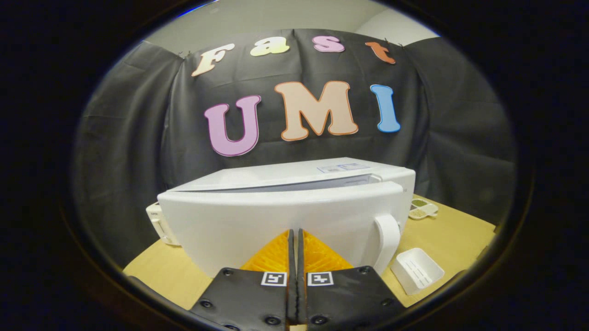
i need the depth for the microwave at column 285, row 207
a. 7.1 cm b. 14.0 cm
b

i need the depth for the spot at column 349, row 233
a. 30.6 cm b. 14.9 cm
b

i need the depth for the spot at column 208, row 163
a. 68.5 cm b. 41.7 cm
a

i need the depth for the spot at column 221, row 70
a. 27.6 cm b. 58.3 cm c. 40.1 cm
b

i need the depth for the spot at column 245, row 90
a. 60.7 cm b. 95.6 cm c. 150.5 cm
a

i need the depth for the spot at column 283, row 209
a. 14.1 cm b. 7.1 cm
a

